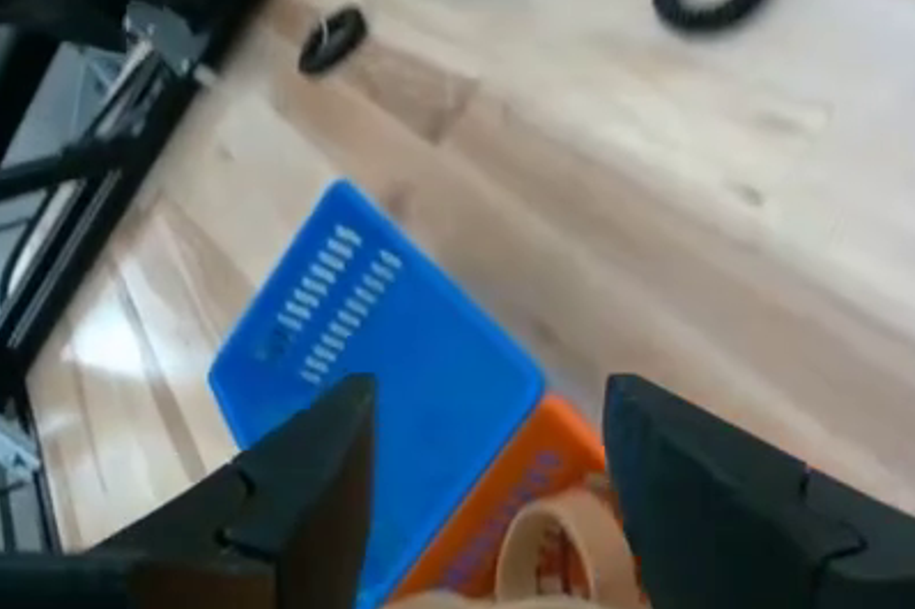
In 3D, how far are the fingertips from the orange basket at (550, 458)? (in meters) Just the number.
0.133
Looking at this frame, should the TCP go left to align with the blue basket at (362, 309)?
Yes.
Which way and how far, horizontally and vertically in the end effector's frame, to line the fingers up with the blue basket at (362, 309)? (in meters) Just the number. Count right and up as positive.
-0.041, -0.086
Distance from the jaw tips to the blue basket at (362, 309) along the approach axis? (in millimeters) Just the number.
238
